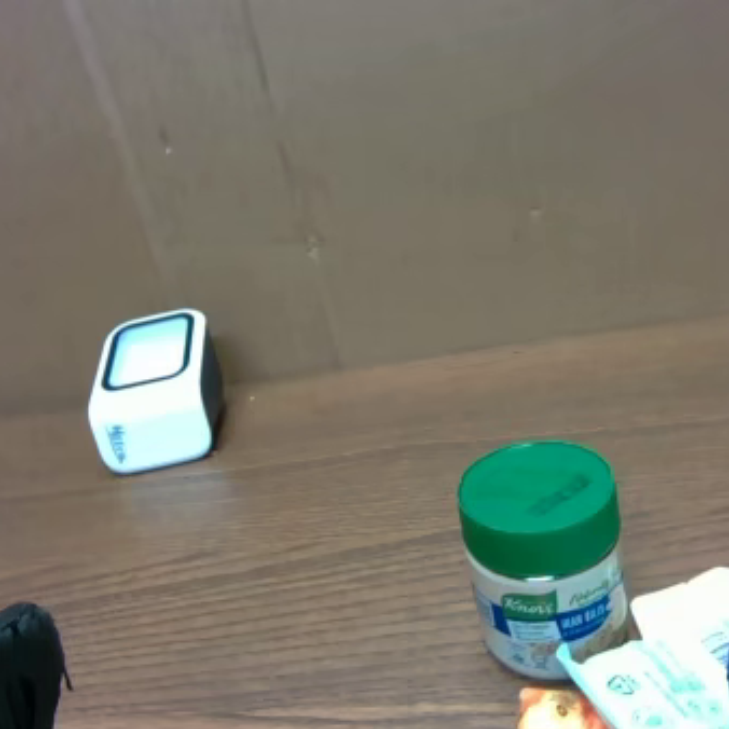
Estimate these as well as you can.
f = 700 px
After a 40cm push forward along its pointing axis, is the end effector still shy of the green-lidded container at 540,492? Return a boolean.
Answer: false
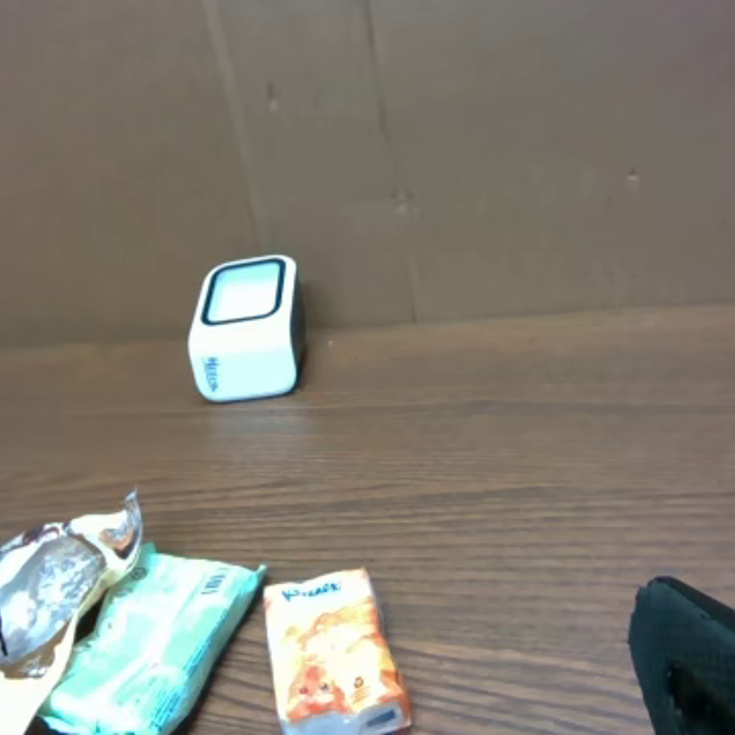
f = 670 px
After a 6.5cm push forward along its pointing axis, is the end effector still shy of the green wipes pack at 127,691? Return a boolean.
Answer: true
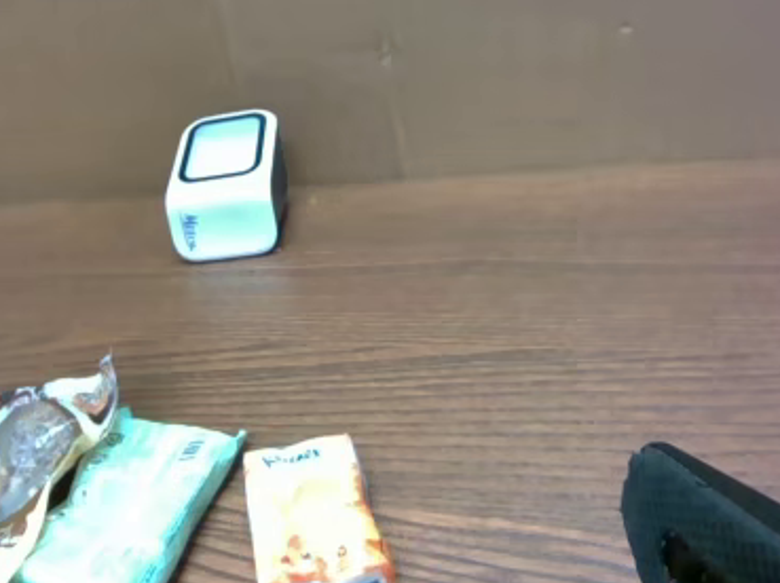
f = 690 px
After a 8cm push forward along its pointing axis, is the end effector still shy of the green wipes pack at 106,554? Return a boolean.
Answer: true
